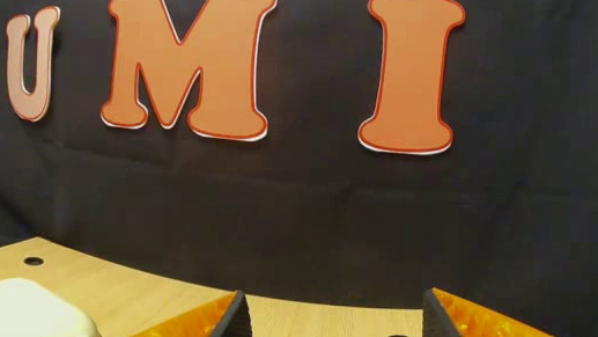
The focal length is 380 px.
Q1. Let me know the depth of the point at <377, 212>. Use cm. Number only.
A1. 64.3

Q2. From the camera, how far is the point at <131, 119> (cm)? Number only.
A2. 68.6

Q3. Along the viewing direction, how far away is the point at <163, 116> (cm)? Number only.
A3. 67.1

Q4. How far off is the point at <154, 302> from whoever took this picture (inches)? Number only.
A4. 26.2

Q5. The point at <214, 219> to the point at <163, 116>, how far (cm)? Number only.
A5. 24.3

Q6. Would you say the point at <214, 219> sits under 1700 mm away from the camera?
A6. Yep

